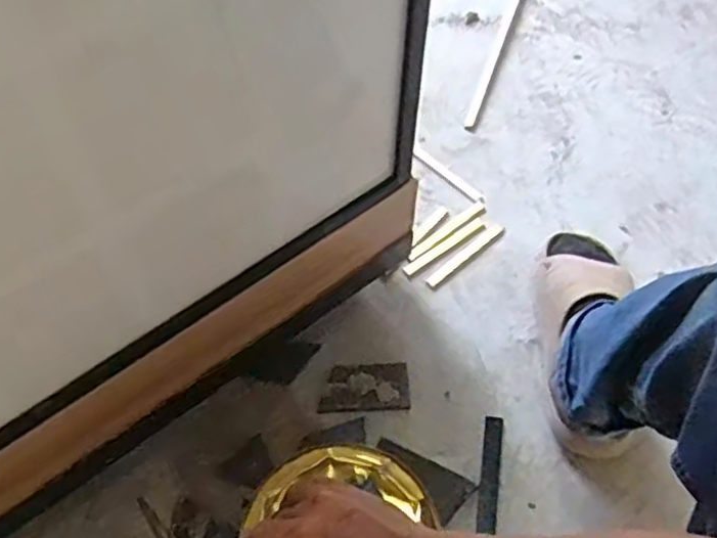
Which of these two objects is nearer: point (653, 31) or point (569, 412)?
point (569, 412)

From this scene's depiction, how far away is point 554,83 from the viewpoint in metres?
1.092

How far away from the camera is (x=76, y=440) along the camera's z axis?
73.3cm

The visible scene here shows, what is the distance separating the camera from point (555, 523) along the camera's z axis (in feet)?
2.541

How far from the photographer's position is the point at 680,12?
1.137 metres

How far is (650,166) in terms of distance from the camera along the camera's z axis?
102.7 cm

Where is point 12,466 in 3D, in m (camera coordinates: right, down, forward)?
(-0.342, 0.196, 0.693)

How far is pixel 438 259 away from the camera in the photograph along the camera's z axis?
94.2 centimetres

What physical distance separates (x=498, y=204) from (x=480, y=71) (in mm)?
238

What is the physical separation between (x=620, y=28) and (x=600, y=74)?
0.106m

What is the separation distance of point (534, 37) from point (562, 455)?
0.687 metres

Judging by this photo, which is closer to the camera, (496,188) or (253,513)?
(253,513)

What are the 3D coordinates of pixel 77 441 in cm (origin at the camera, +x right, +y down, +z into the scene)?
(-29.5, 18.1, 73.5)

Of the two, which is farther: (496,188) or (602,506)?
(496,188)

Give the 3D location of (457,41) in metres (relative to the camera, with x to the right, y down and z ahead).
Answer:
(0.160, -0.367, 1.132)

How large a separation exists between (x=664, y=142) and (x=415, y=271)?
0.439 metres

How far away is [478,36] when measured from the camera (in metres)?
1.137

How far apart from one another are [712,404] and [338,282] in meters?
0.507

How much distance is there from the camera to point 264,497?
1.909 ft

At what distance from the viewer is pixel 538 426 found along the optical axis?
82.1cm

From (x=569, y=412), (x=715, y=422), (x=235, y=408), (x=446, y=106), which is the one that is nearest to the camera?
(x=715, y=422)

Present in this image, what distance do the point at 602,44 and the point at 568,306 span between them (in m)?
0.523

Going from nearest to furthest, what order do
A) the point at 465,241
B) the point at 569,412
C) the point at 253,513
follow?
the point at 253,513 → the point at 569,412 → the point at 465,241
